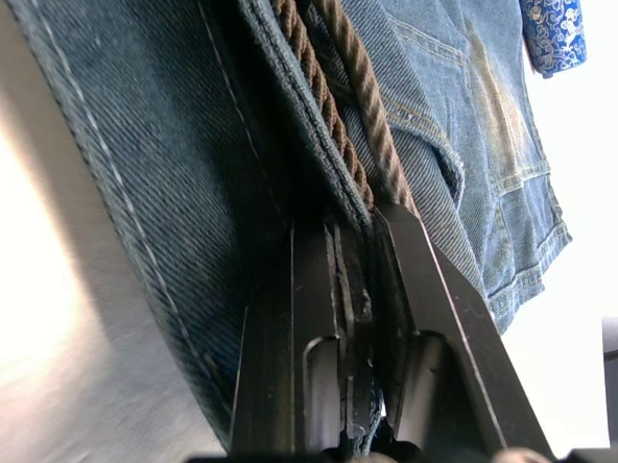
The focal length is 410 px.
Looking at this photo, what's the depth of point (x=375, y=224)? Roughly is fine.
Roughly 8 cm.

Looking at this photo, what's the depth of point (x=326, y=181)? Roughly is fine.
Roughly 8 cm.

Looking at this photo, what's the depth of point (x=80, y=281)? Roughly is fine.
Roughly 7 cm.

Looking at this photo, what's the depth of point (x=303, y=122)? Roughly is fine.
Roughly 8 cm.

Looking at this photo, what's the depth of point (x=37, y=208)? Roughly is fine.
Roughly 7 cm.

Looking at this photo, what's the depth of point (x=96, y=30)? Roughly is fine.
Roughly 7 cm.

